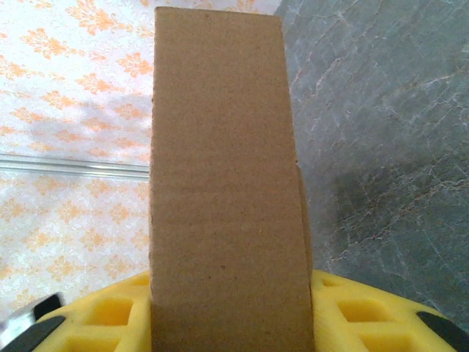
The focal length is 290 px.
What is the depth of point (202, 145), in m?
0.079
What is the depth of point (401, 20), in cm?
20.2
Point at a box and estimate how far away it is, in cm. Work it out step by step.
Position in the image: (220, 147)
Endpoints: (150, 182), (301, 177)
Apparent size = √((301 - 150)² + (182 - 177)²) = 151 px
Physical size ≈ 4.1 cm
Distance = focal length · physical size / apparent size = 290 · 4.1 / 151 = 7.9 cm
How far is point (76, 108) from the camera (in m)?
0.554
